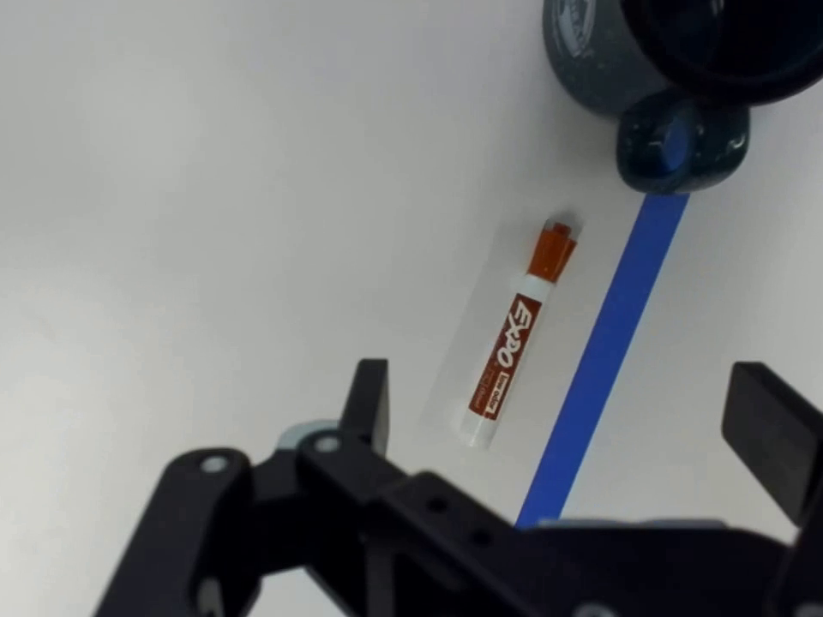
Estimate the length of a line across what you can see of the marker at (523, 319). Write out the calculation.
True size ≈ 12.5 cm
Edges: (470, 444), (564, 225)
Size in the image = √((564 - 470)² + (444 - 225)²) = 238 px
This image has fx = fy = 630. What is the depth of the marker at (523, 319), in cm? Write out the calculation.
Depth = focal length × true size / size in the image = 630 × 12.5 / 238 = 33.1 cm
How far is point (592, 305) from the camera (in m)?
0.34
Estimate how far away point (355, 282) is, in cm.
30.9
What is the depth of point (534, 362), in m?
0.34
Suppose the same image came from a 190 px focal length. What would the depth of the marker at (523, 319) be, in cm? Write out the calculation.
Depth = focal length × true size / size in the image = 190 × 12.5 / 238 = 10.0 cm
